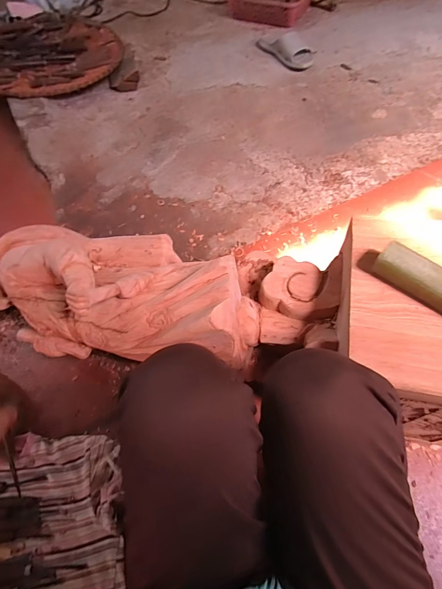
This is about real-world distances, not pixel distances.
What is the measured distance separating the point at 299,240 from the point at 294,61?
2.632ft

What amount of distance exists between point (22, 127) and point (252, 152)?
767 mm

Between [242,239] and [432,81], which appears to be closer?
[242,239]

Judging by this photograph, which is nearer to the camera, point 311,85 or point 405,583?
point 405,583

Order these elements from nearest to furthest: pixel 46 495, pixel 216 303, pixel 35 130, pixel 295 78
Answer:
pixel 216 303 < pixel 46 495 < pixel 35 130 < pixel 295 78

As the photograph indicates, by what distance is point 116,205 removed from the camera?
3.251 feet

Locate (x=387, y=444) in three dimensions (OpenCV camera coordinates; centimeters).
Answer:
(14.2, 12.9, 28.8)

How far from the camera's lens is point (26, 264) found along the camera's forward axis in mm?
584

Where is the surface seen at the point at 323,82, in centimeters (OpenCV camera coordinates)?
(37.1, -76.8, 122.2)

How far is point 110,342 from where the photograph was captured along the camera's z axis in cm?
58.1

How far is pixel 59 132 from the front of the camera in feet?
3.660

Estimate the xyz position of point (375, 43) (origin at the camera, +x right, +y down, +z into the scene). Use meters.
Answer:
(0.622, -1.008, 1.353)

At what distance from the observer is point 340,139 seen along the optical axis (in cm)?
105.5

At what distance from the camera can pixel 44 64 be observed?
1.277m

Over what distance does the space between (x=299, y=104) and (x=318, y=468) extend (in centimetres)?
120.1

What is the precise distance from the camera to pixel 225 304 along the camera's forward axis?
1.592 ft

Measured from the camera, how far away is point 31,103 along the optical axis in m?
1.162

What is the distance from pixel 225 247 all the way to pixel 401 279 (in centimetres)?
52.4

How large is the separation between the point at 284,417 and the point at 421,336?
0.217 meters

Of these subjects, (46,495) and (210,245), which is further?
(210,245)

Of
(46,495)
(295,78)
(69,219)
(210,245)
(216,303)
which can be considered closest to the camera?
(216,303)

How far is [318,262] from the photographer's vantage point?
0.827 meters

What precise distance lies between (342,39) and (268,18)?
366 mm
